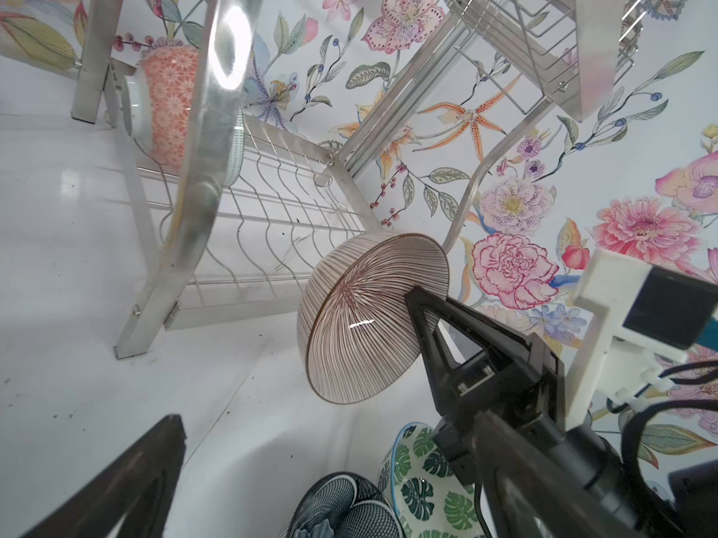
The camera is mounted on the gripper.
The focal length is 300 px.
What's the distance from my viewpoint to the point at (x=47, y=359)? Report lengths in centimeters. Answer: 18.2 centimeters
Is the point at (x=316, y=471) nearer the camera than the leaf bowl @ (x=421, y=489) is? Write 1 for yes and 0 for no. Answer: 1
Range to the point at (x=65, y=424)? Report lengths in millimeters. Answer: 173 millimeters
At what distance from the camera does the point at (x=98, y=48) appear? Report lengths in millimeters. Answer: 260 millimeters
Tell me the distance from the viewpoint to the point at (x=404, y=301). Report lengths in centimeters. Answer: 23.6 centimeters
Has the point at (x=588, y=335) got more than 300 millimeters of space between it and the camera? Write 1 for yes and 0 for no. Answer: 0
